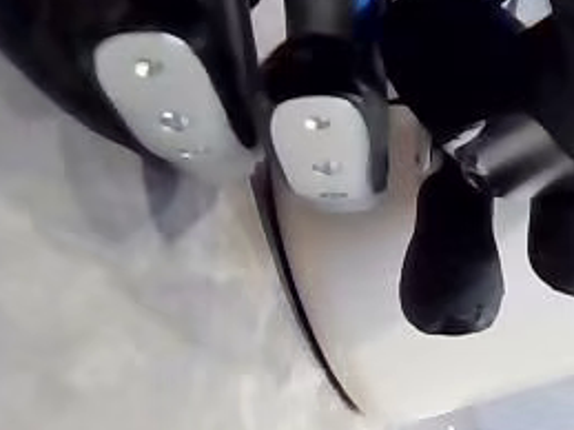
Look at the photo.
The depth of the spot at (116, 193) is 10.6 cm.
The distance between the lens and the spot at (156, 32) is 9.0 cm.
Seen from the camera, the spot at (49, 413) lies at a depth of 8.6 cm.
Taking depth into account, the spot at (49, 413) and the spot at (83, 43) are 4.6 cm apart.
